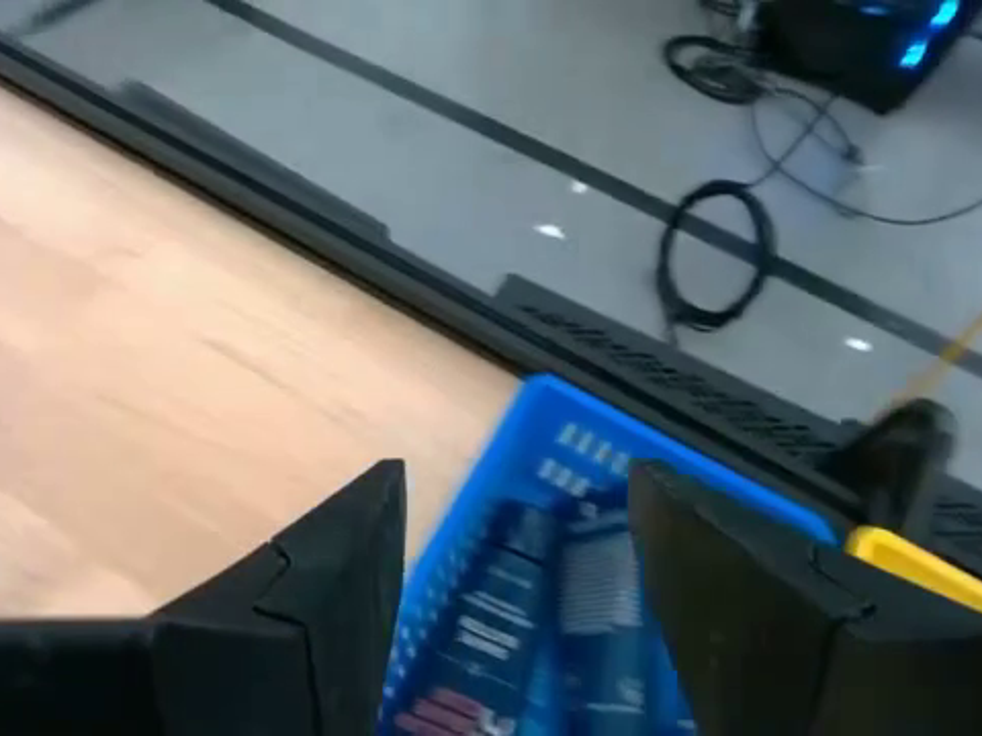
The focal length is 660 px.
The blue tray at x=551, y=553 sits 140 mm from the gripper's fingertips.
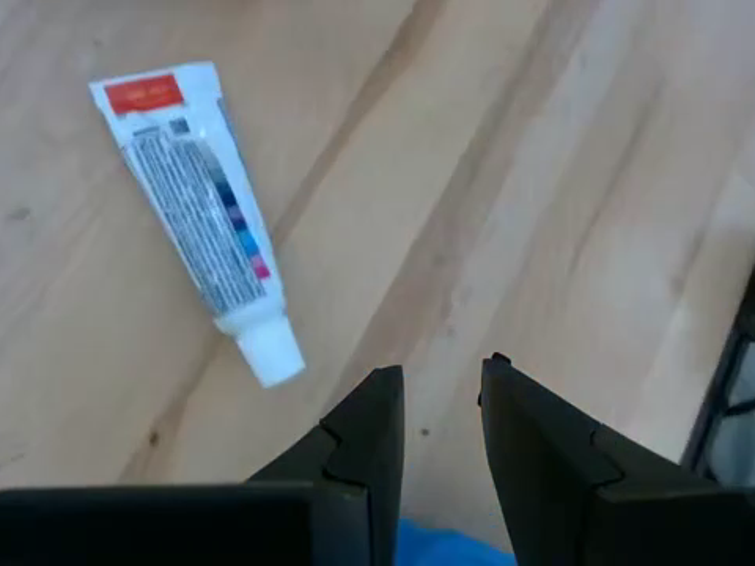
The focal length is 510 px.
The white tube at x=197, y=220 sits 87 mm from the gripper's fingertips.
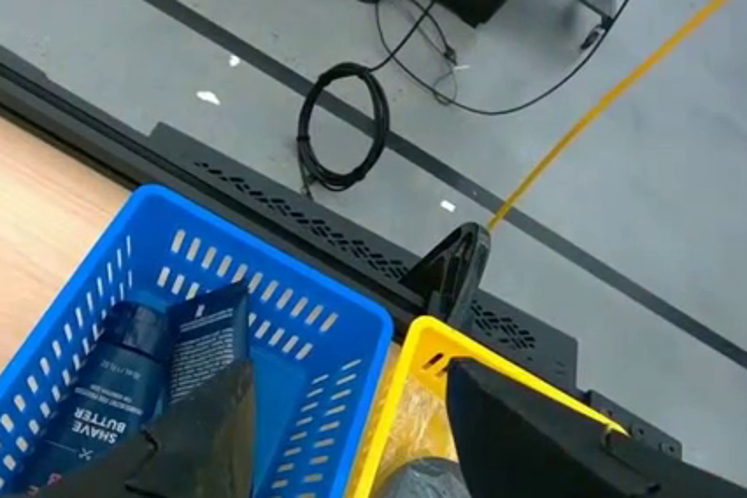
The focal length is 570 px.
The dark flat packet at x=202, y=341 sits 130 mm from the gripper's fingertips.
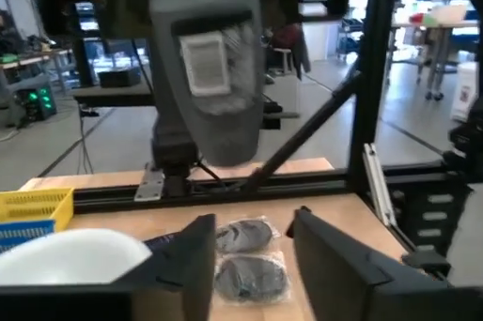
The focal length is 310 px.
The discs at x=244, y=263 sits 344 mm from the gripper's fingertips.
